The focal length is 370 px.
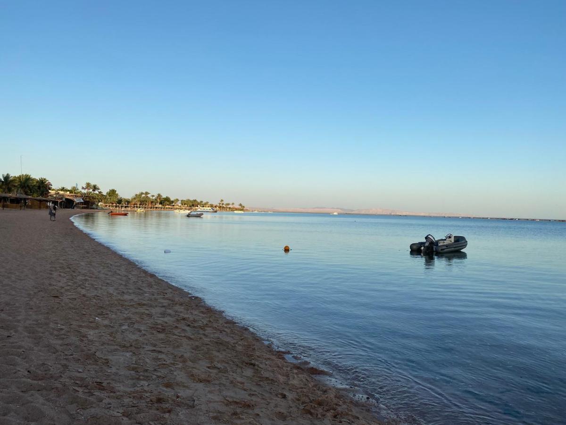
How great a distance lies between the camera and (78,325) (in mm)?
8516

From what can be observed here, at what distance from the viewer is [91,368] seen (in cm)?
615

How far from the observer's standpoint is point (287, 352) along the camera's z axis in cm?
897

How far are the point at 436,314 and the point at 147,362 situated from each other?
35.2 feet

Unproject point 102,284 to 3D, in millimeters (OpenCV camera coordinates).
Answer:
(-6878, 2717, 14070)

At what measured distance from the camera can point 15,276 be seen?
43.9ft

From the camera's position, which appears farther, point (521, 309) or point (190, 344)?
point (521, 309)

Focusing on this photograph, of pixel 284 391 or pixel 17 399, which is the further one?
pixel 284 391

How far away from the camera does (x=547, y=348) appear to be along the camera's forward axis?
10.2 m

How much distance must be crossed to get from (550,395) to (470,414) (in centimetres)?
224

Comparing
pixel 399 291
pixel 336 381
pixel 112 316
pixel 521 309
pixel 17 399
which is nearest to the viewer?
pixel 17 399

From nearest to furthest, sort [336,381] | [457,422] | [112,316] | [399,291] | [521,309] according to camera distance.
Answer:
[457,422] → [336,381] → [112,316] → [521,309] → [399,291]

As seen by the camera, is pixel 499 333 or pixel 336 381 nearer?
pixel 336 381

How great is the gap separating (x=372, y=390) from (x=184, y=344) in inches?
162

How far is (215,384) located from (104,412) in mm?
1938

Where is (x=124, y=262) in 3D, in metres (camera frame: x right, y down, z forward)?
(-8.97, 2.85, 20.98)

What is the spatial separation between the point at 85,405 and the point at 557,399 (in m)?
8.34

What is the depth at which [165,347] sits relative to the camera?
7797 millimetres

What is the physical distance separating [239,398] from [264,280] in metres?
13.7

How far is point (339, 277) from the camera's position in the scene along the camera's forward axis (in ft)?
69.3

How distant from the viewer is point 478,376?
26.7 feet

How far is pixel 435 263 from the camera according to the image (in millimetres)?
31797

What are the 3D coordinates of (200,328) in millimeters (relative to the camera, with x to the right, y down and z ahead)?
(-2180, 3061, 9742)
